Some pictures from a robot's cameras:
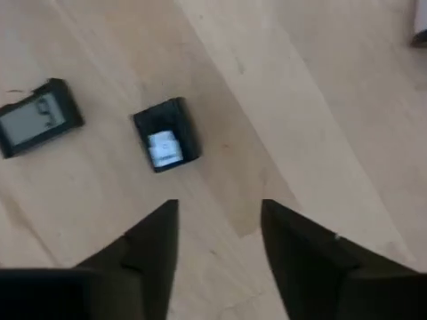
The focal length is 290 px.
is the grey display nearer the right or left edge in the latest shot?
left

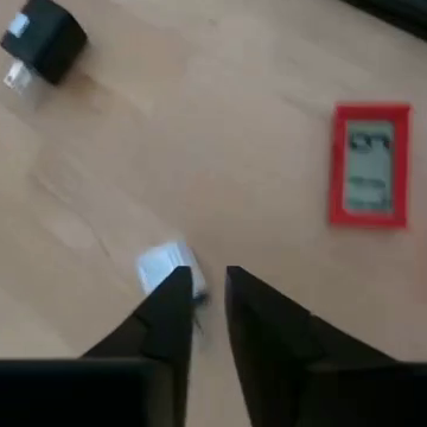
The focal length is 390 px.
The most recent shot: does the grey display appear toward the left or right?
right

